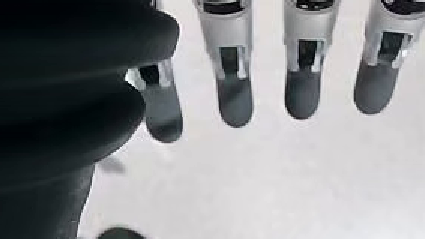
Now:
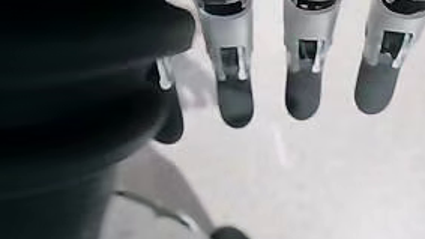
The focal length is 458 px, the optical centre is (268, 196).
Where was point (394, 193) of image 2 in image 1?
[262, 141]
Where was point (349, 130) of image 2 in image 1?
[204, 100]
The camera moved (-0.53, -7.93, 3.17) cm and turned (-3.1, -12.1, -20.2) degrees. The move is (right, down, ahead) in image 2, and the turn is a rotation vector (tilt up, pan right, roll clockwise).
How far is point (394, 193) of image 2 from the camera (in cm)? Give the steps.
Same point in image 1: (262, 141)
Lens distortion: small
Without the rotation = (262, 141) rotated by (3.1, 12.1, 20.2) degrees = (383, 133)
Parallax in y = 133 - 193 = -60 px
Pixels from centre = 133 - 196 = -63 px
Depth = (focal length * move down - pixels from centre * move ahead) / parallax = (458 * (-7.93) - (-63) * 3.17) / (-60) = (-3631.94 - (-199.71)) / (-60) = -3432.23 / (-60) = 57.2 cm
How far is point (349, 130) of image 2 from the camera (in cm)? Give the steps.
Same point in image 1: (204, 100)
Lens distortion: small
Without the rotation = (204, 100) rotated by (3.1, 12.1, 20.2) degrees = (341, 75)
Parallax in y = 75 - 130 = -55 px
Pixels from centre = 75 - 196 = -121 px
Depth = (focal length * move down - pixels from centre * move ahead) / parallax = (458 * (-7.93) - (-121) * 3.17) / (-55) = (-3631.94 - (-383.57)) / (-55) = -3248.37 / (-55) = 59.1 cm
